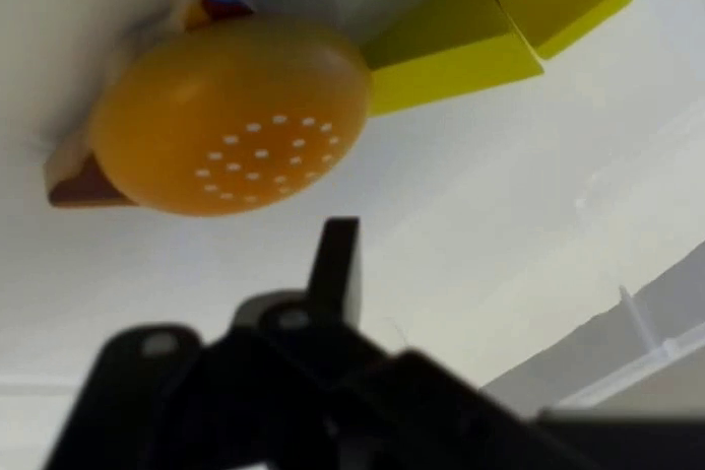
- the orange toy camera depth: 17.2 cm
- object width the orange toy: 7.0 cm
